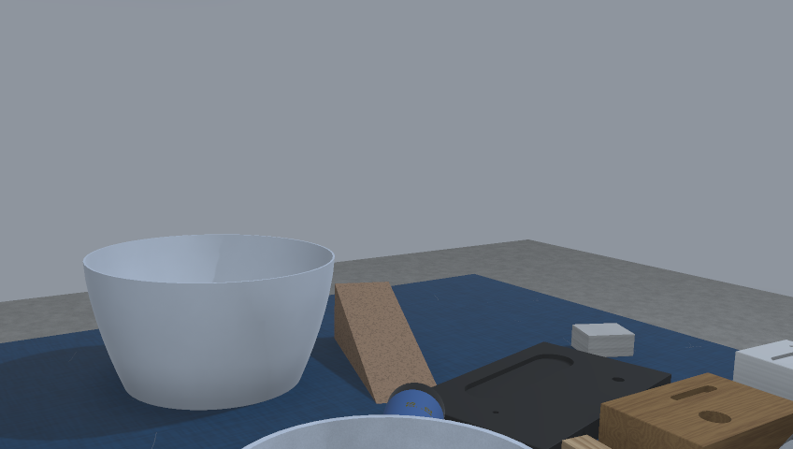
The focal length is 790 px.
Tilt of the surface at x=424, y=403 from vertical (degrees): 66°
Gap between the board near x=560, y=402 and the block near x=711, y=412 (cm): 0.6 cm
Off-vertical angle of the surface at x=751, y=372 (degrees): 0°
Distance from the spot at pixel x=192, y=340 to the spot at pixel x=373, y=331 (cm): 20.1 cm
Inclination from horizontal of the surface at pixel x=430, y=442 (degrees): 86°
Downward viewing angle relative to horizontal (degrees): 9°
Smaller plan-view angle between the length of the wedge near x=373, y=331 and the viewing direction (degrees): 16°
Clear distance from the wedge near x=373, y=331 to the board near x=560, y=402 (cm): 0.4 cm
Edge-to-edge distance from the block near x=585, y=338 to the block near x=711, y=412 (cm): 14.1 cm
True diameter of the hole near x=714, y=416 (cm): 2.2 cm
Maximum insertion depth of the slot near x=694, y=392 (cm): 0.5 cm
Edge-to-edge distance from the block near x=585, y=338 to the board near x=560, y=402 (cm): 3.3 cm
